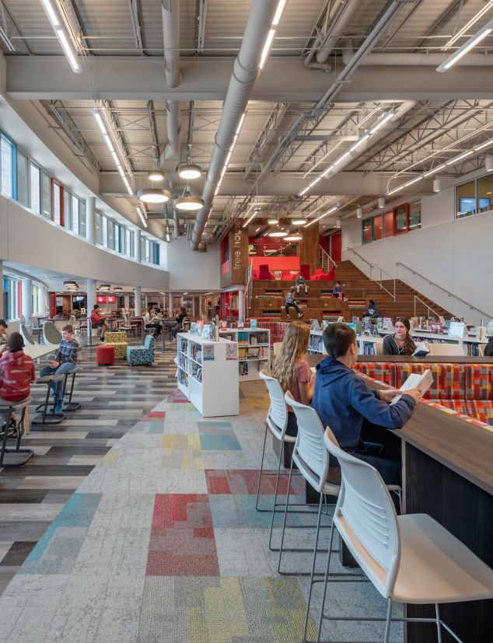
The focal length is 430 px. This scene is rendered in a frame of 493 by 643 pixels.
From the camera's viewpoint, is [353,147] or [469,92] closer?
[469,92]

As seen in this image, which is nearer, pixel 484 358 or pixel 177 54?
pixel 484 358

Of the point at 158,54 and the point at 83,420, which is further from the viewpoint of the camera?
the point at 158,54

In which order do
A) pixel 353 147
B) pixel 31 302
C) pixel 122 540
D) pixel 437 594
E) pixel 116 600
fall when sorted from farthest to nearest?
1. pixel 31 302
2. pixel 353 147
3. pixel 122 540
4. pixel 116 600
5. pixel 437 594

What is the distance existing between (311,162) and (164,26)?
350 inches

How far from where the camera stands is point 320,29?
6633 millimetres

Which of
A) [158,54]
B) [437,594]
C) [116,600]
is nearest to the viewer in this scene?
[437,594]

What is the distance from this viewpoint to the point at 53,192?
40.6ft

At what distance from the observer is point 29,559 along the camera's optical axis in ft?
8.63

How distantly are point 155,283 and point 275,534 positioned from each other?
2119 centimetres

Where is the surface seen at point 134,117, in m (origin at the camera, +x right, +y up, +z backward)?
(-2.60, 4.74, -9.95)

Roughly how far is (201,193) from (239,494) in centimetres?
1205

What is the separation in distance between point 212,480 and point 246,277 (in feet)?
54.6

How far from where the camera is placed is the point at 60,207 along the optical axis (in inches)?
512

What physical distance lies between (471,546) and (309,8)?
694 cm

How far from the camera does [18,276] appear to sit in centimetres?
1777

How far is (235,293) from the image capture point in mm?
25250

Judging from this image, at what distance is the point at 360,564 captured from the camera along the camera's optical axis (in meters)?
1.55

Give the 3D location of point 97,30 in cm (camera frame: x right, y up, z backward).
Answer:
(-230, 449, -662)

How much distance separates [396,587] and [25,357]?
4.28 meters

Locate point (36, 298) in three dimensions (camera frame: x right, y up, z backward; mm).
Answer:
(-11922, 1283, -24438)

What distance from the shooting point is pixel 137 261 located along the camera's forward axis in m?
21.2

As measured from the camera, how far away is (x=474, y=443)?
1.82 metres
